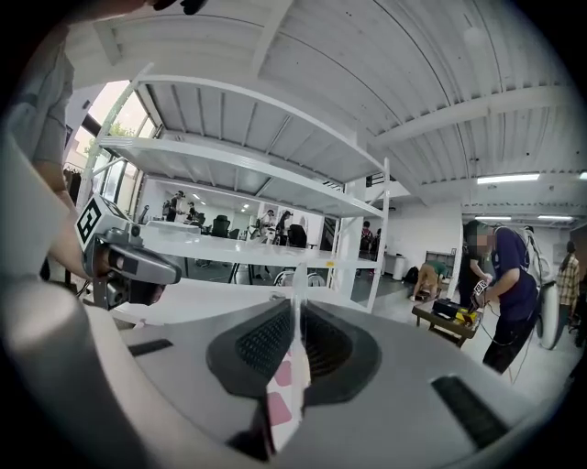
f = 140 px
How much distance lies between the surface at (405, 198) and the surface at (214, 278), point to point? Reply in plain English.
Around 16.2 feet.
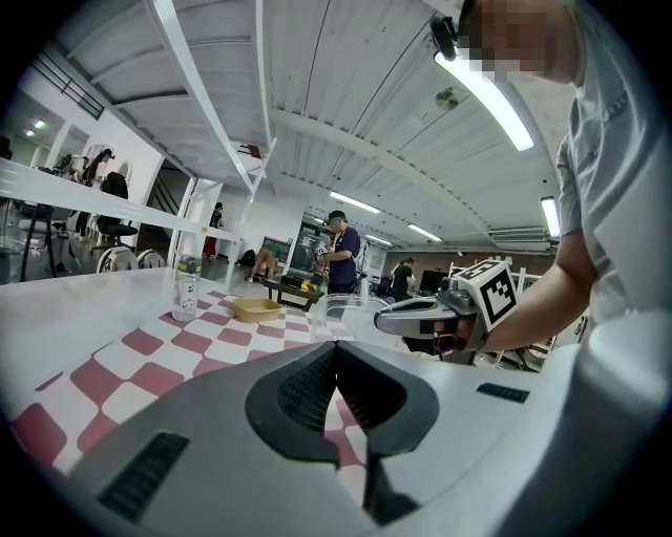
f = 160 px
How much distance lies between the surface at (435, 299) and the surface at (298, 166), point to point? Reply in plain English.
Around 12.5 feet.
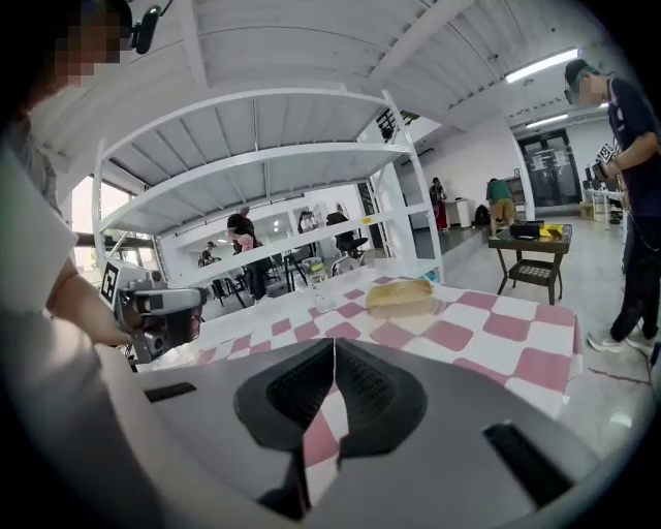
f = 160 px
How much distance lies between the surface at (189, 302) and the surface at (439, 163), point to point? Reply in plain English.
Around 17.5 feet.
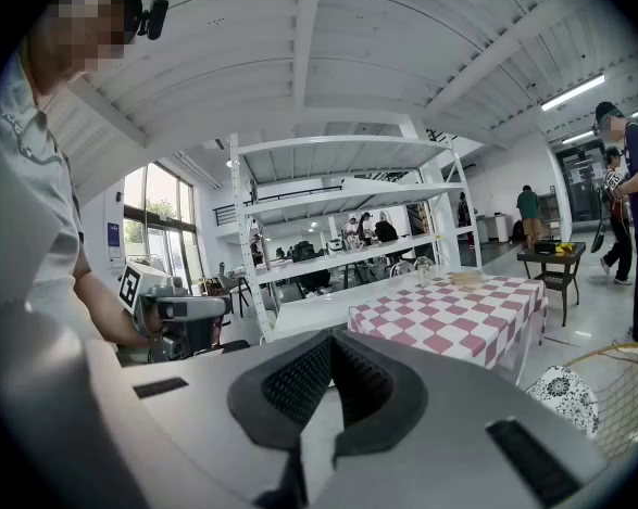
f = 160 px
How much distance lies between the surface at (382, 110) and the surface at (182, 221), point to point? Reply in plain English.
Around 21.8 feet.
